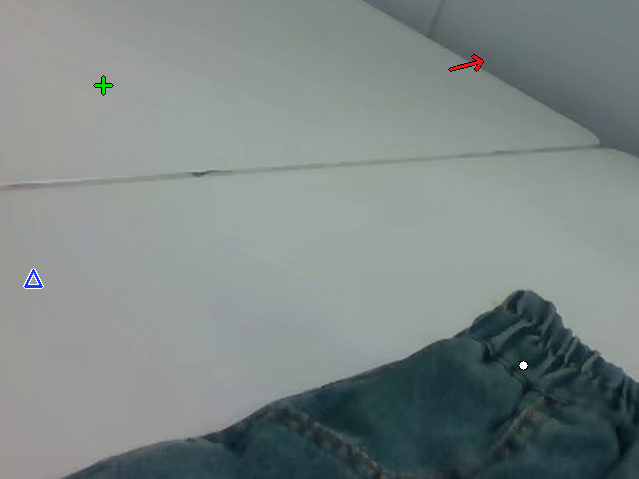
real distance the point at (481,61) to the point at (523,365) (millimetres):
641
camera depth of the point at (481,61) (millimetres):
1027
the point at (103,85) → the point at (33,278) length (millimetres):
234
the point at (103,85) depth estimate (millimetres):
632
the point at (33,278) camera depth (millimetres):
423
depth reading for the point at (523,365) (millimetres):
428
